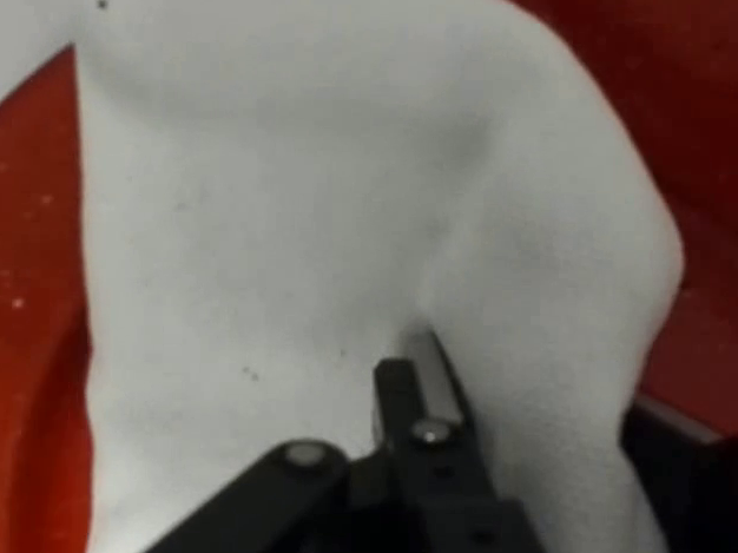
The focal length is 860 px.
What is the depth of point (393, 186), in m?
0.16
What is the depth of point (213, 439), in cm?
17.2
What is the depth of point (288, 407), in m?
0.17
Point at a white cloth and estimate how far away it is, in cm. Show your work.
Pixel: (366, 175)
Edge pixels: (84, 258), (680, 255)
Apparent size = sqrt((680 - 84)^2 + (258 - 255)^2) = 596 px
Real size ≈ 10.8 cm
Distance = focal length * real size / apparent size = 860 * 10.8 / 596 = 15.6 cm
